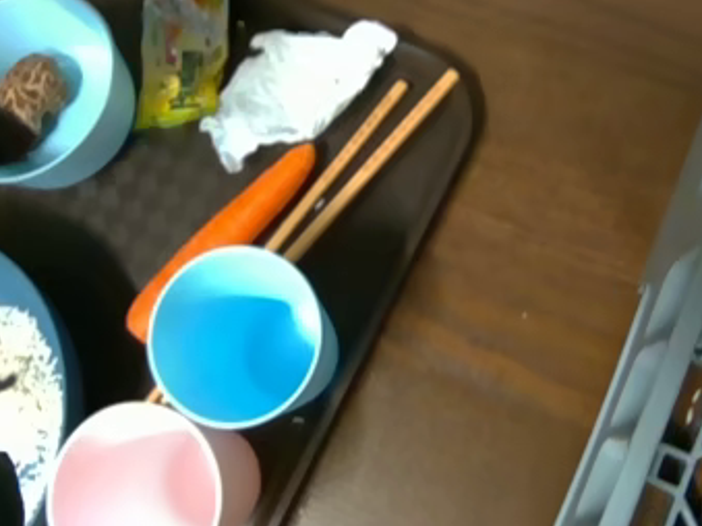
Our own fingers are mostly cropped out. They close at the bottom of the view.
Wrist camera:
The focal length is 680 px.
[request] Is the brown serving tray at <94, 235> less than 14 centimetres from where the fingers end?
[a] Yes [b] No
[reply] [b]
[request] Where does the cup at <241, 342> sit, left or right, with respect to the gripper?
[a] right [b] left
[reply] [b]
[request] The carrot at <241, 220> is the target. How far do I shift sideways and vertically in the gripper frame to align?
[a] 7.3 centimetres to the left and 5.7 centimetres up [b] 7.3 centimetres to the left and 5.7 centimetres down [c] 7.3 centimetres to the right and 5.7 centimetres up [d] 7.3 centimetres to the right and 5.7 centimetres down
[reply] [b]
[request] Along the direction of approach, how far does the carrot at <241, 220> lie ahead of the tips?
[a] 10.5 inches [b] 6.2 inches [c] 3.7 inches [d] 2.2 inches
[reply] [a]
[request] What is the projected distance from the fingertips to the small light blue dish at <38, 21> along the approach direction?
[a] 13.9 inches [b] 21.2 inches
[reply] [a]
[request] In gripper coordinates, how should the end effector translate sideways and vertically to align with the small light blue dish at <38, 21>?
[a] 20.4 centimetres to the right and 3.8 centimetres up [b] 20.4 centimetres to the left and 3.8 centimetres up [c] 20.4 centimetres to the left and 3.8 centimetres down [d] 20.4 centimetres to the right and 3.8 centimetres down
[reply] [b]
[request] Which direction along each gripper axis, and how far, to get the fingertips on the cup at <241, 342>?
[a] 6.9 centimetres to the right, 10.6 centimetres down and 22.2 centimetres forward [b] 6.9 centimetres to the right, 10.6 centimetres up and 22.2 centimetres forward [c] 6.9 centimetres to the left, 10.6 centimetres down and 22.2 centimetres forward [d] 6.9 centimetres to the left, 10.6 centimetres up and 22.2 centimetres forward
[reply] [c]
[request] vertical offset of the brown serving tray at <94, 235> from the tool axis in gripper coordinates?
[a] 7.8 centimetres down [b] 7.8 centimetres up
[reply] [a]
